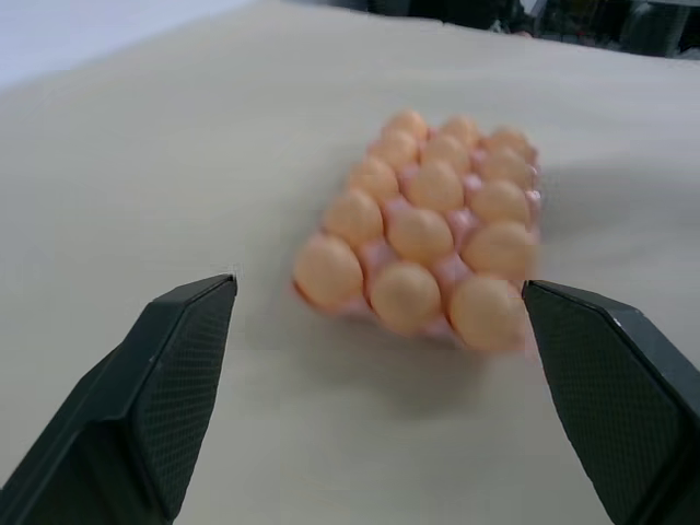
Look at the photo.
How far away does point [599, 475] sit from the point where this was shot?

7.3 cm

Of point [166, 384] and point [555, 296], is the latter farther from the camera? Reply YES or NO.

YES

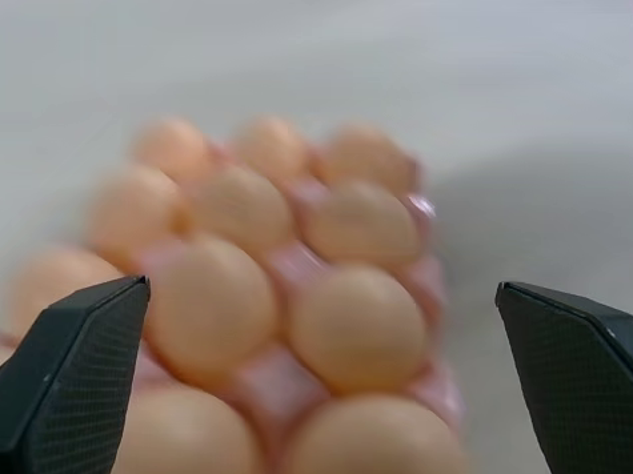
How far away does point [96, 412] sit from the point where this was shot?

7.2 cm

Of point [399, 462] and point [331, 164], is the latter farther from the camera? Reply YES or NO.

YES

